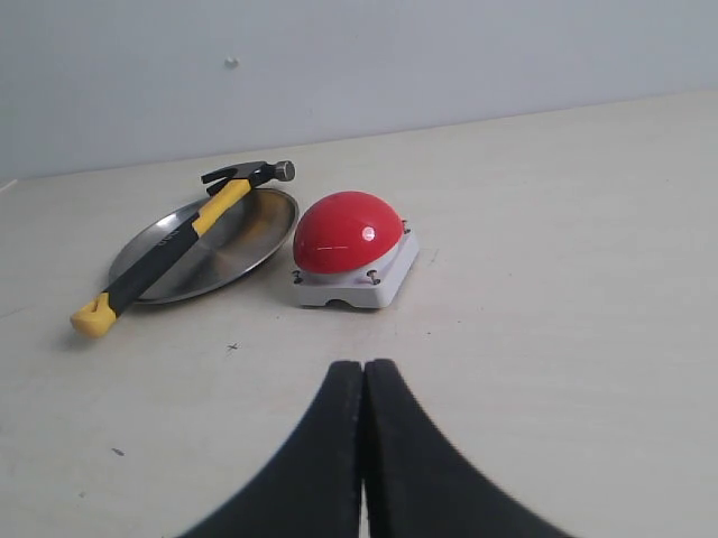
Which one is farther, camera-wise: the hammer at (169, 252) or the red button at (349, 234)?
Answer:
The hammer
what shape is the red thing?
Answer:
It's a rounded dome.
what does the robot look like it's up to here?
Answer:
probably reaching for items on the table
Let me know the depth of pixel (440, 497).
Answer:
6.9 centimetres
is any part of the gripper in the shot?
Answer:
yes, at the bottom
